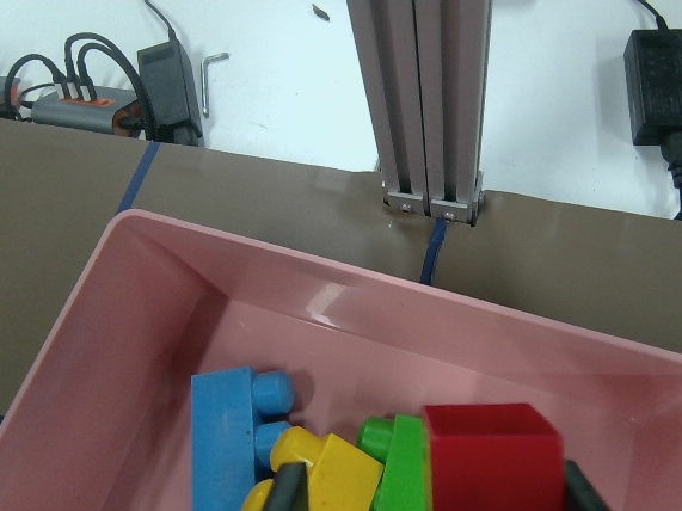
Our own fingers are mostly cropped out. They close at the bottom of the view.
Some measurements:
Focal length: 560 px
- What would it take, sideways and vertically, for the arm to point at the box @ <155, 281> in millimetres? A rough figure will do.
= left: 157, then up: 40
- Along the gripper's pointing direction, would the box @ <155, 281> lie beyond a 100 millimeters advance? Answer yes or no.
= Yes.
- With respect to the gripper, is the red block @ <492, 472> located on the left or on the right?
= right
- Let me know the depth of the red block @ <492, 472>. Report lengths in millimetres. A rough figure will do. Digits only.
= 142
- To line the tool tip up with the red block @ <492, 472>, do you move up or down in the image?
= up
